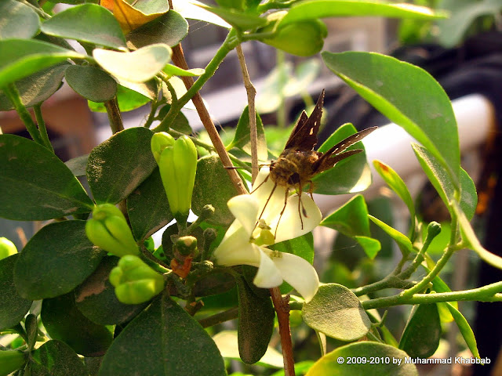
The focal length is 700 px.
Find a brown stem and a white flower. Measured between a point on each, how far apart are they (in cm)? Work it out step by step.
Brown stem: pixel (209, 122), depth ≈ 18.3 cm
White flower: pixel (269, 233), depth ≈ 17.6 cm
Difference in the image plane ≈ 3.3 cm
Depth difference = 18.3 - 17.6 = 0.7 cm
Total distance = √(difference in the image plane² + depth difference²) = √(3.3² + 0.7²) = 3.4 cm
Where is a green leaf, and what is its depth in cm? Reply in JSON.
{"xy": [403, 100], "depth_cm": 15.0}
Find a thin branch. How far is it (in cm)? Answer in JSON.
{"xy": [250, 109], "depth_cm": 18.7}
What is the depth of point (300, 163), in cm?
18.0
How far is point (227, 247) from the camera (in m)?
0.17
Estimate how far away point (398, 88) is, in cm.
15.1
